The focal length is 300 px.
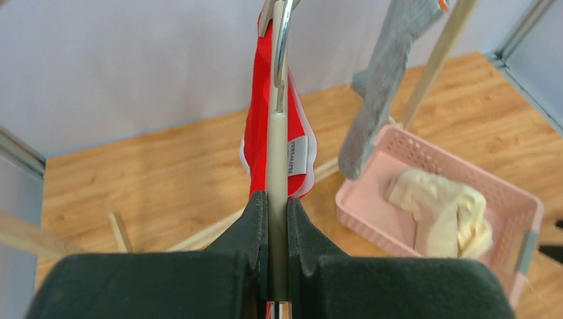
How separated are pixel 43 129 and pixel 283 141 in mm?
632

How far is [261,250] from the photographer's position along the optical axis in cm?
8.3

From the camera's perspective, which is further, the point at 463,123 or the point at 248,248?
the point at 463,123

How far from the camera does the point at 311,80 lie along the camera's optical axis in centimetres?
70.7

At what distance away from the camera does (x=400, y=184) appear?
544 mm

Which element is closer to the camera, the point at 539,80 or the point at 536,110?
the point at 536,110

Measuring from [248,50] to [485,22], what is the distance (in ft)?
1.958

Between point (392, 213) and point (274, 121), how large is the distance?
1.563ft

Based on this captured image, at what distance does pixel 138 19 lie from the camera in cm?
46.9

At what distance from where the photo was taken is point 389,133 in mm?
589

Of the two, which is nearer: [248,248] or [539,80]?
[248,248]

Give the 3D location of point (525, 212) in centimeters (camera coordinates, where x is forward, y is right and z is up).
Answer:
(50.7, 42.4, -9.2)

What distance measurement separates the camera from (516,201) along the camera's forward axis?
51.9cm

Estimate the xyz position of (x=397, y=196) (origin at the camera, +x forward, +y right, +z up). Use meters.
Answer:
(0.556, 0.218, -0.070)

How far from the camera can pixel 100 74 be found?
0.525 m

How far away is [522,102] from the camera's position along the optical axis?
0.716 metres

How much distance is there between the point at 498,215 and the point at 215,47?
2.037 feet
